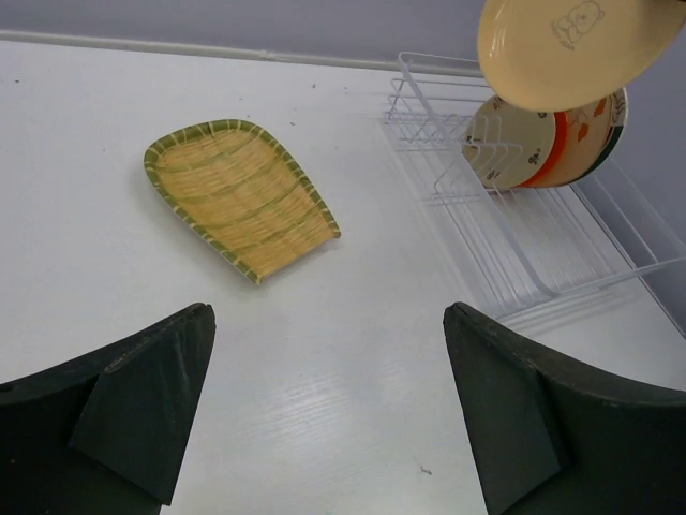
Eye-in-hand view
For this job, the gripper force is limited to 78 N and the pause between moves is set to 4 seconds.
If we only count the gripper's forward direction, how far is the held plate located at 568,48 from the fingertips (mm)? Answer in a sentence.
The approach-axis offset between the TCP and the held plate located at 568,48 is 365 millimetres.
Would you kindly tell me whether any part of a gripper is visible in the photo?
Yes, parts of a gripper are visible.
Based on this wrist cam shot, is the held plate located at 568,48 left of where the TCP is now? True or false?
False.
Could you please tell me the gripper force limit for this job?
The gripper force limit is 78 N.
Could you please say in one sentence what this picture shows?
A woven, scoop-shaped tray lies on a white surface near a white wire rack of plates, with another plate above the rack and two dark gripper fingers in the foreground.
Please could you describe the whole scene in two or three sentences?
A white tabletop holds a yellowish woven tray with a green-patterned rim on the left and a white wire dish rack on the right. Several round plates stand in the rack, and a pale yellow plate with a small animal drawing is above it at the top right. Two dark gripper fingers reach in from the bottom corners, and a greyish wall is behind the table.
